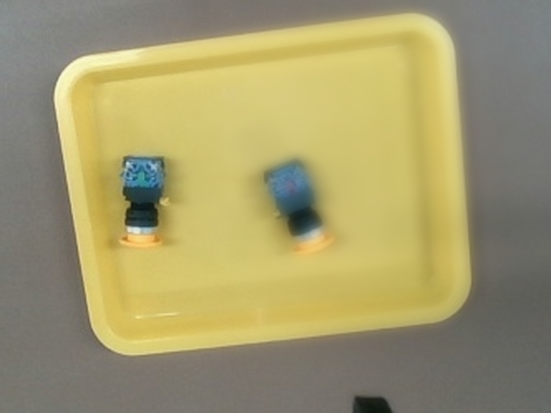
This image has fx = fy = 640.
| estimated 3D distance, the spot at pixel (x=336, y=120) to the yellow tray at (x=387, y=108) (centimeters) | 4.6 |
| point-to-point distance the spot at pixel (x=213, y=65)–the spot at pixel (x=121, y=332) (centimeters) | 24.9 |
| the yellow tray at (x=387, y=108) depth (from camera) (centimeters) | 56.8 |
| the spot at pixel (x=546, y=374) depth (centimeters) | 62.1 |
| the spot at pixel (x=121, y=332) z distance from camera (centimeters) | 56.6 |
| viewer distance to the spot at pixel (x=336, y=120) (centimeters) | 56.7 |
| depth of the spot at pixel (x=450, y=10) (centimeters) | 55.5 |
